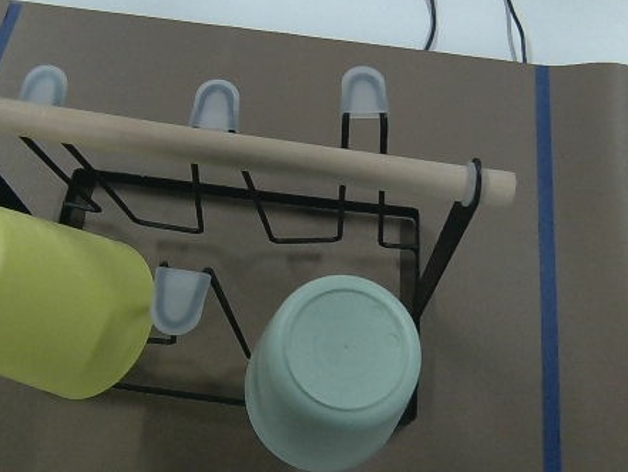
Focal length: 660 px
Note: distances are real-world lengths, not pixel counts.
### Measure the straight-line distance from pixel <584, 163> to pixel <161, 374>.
approx 0.312 m

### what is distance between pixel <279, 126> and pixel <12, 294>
Somewhere around 0.253 m.

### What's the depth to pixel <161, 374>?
Close to 0.392 m.

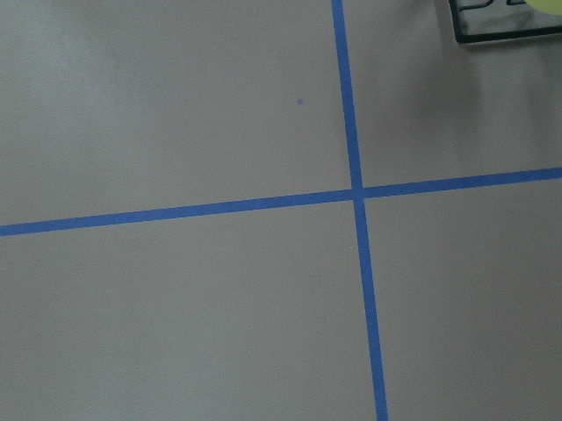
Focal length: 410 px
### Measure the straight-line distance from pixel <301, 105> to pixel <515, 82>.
approx 0.195 m

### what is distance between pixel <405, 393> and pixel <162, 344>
Somewhere around 0.226 m.

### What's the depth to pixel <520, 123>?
Close to 0.367 m.

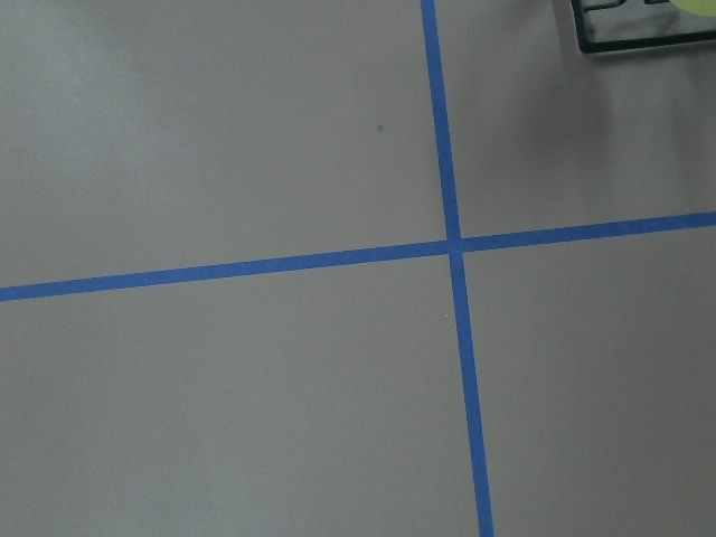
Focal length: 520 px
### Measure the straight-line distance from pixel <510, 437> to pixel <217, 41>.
approx 0.358 m

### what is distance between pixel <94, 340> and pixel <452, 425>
Somewhere around 0.269 m.

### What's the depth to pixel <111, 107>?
Close to 0.389 m.

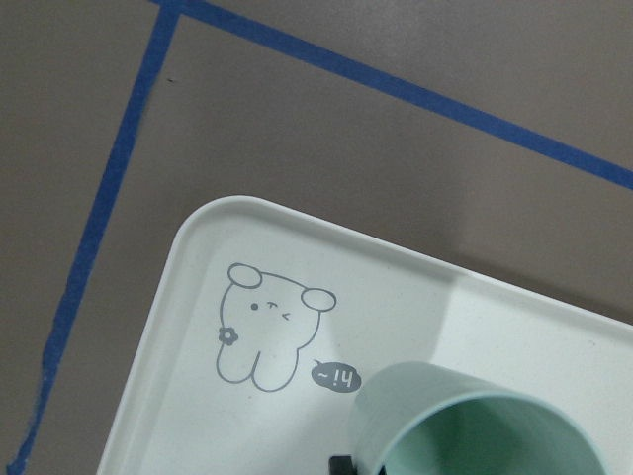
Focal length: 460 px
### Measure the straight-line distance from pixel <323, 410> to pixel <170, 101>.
approx 0.183 m

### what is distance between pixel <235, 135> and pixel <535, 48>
Somewhere around 0.169 m.

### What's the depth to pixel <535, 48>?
Close to 0.247 m.

